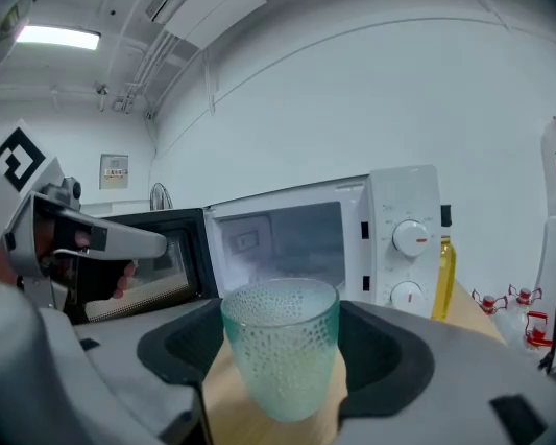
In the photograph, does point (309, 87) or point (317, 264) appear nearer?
point (317, 264)

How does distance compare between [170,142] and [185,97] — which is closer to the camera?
[185,97]

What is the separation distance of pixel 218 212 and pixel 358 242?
0.28 metres

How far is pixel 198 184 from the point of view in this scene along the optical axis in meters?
1.45

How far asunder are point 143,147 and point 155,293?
287.9 cm

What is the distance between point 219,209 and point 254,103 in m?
1.09

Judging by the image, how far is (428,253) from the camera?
5.20 inches

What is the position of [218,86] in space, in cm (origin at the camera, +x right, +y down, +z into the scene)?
(-57.6, -129.3, 116.9)

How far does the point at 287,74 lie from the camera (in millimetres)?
838

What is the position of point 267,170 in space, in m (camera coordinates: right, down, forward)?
(-0.069, -0.339, 1.002)

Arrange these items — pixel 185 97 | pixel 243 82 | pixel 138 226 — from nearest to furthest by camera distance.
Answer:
1. pixel 138 226
2. pixel 243 82
3. pixel 185 97

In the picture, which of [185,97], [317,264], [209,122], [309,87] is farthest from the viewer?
[185,97]

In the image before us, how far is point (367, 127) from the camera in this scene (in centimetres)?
65.3

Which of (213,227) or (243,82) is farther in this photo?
(243,82)

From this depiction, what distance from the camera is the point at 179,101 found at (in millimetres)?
1568

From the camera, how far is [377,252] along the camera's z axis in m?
0.17

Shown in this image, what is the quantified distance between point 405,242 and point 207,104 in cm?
186.0

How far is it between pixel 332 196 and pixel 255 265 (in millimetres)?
353

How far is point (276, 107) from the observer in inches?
35.79

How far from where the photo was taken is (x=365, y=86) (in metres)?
0.61

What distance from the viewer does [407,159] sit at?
1.901 ft

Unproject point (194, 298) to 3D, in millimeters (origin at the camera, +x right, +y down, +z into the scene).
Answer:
(-187, 169, 312)

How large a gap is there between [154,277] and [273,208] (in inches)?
10.71
